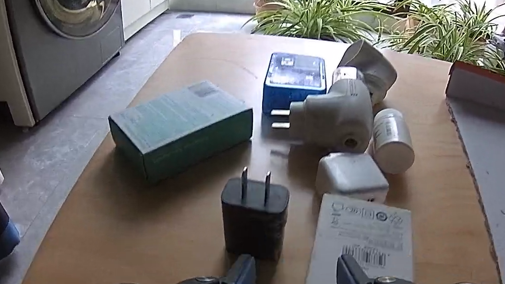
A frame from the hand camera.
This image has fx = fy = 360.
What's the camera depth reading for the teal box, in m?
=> approx. 0.237 metres
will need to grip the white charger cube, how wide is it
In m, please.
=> approx. 0.045 metres
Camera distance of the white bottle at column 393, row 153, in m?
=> approx. 0.268 metres
